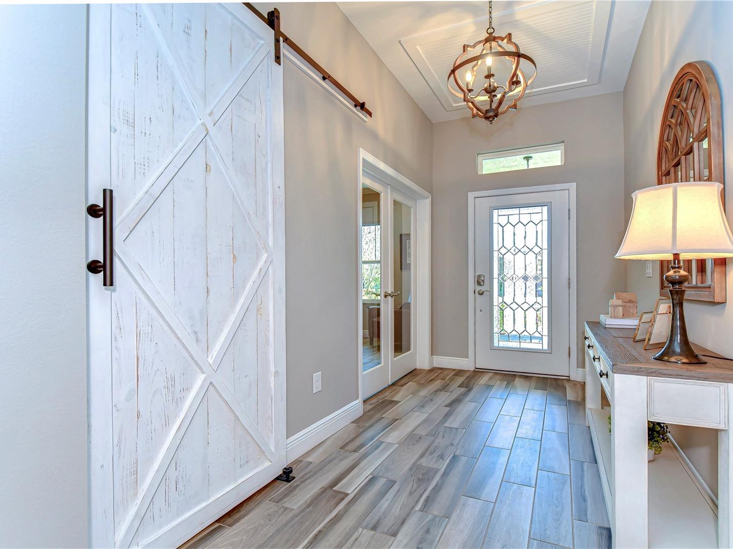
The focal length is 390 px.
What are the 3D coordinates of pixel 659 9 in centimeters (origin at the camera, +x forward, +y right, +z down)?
(234, 180, -163)

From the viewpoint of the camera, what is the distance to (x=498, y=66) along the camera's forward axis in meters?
3.42

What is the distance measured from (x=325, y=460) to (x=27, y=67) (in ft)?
6.95

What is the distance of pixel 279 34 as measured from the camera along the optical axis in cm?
213

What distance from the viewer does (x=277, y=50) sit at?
2129 millimetres

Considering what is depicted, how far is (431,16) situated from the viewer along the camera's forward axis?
2.80m

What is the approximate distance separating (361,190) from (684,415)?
2369 mm

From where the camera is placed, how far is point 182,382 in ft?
5.22

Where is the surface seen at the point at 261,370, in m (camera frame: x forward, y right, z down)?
(2.00, -0.53, 0.49)

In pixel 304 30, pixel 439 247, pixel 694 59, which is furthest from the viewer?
pixel 439 247

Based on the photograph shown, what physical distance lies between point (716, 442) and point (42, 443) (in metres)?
2.49

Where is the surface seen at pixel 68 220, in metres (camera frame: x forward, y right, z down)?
(1.22, -0.91, -0.17)

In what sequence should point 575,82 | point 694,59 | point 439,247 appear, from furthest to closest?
1. point 439,247
2. point 575,82
3. point 694,59

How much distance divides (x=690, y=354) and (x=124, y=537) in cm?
210

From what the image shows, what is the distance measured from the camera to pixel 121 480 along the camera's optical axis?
1.36 m

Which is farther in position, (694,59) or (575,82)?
(575,82)

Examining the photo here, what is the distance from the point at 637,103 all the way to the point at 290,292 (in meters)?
3.12

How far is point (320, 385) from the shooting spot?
2512 mm

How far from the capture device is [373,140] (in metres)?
3.26

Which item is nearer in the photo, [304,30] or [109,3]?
[109,3]

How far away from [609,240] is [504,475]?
2.80 meters

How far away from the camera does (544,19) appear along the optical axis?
279 cm

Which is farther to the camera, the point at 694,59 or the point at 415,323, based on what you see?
the point at 415,323
